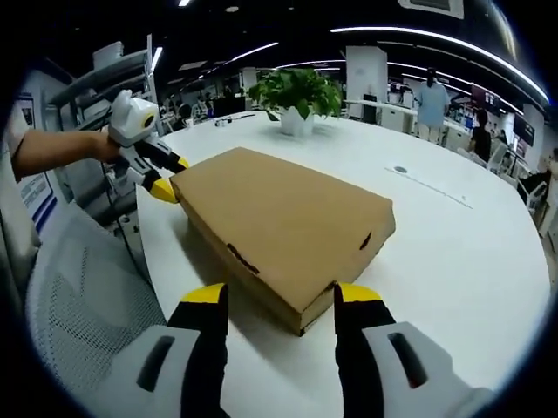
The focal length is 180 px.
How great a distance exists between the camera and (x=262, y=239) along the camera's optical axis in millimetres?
146

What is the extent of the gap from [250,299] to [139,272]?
0.193 metres

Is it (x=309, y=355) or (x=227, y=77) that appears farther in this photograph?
(x=227, y=77)

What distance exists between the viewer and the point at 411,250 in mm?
219

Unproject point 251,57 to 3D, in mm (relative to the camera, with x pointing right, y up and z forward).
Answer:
(-991, 5195, 4811)

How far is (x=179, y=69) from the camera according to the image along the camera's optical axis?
4.179 m

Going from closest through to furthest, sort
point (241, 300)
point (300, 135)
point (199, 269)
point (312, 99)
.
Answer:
point (241, 300) → point (199, 269) → point (312, 99) → point (300, 135)

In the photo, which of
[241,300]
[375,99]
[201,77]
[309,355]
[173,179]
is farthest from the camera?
[201,77]

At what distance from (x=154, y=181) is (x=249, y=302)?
0.666 feet

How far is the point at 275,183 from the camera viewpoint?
214 millimetres

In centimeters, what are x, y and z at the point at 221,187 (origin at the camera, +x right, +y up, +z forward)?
(-7.1, 2.2, 21.6)

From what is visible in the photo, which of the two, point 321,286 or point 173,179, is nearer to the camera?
point 321,286

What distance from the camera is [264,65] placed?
16.848ft

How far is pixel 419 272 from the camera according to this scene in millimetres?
186

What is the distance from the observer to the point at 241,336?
0.154 meters

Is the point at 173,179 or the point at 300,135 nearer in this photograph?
the point at 173,179

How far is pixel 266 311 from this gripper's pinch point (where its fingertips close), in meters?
0.084

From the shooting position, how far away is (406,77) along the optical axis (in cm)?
370.7

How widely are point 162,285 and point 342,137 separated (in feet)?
2.463

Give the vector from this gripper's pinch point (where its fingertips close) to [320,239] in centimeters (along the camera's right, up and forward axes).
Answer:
(2.0, 2.9, 1.3)

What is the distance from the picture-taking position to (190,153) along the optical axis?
67.2 centimetres

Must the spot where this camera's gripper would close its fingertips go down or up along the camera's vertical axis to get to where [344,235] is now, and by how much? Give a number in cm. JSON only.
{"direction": "up", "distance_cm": 3.1}

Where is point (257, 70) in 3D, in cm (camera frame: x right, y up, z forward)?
(-79.7, 485.1, 523.5)

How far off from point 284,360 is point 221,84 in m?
7.059

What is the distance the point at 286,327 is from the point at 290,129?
0.708 meters

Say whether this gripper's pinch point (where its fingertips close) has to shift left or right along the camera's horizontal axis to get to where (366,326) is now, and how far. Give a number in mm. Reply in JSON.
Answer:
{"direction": "right", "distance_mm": 26}

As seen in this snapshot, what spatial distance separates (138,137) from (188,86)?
6848 millimetres
